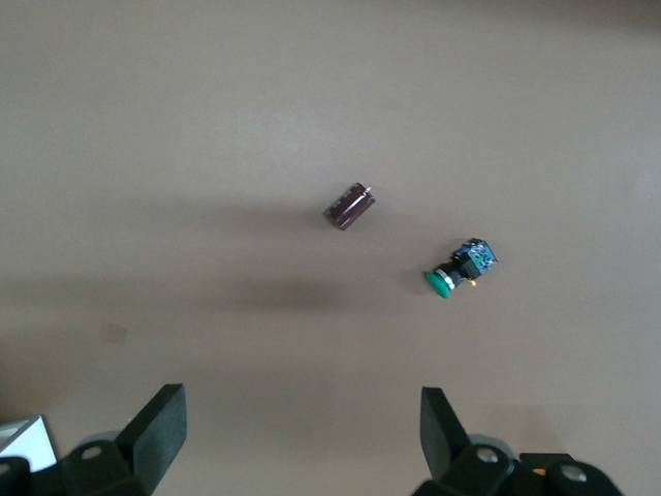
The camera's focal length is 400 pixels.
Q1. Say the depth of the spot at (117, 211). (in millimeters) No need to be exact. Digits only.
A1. 449

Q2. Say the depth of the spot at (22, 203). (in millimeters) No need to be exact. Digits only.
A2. 439

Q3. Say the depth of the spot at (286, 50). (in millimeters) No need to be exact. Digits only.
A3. 433

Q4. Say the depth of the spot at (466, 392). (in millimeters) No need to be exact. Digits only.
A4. 530

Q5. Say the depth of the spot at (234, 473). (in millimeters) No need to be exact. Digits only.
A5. 524

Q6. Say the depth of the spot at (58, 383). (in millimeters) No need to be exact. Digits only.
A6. 481

